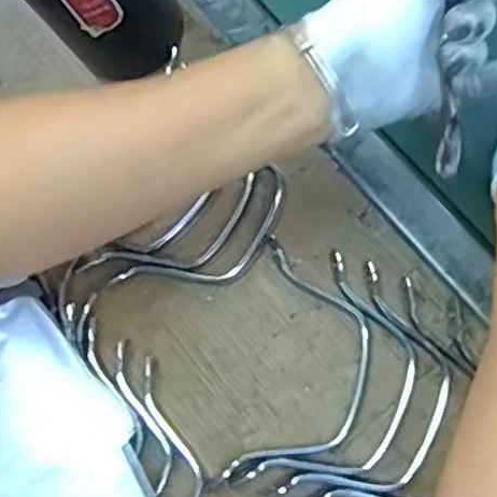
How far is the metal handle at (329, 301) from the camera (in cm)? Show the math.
Opposite edges: (279, 244), (228, 483)
Actual size ≈ 14.4 cm
Apparent size = √((279 − 228)² + (483 − 244)²) = 244 px
Focal length ≈ 700 px
Distance = focal length × actual size ÷ apparent size = 700 × 14.4 ÷ 244 = 41.3 cm
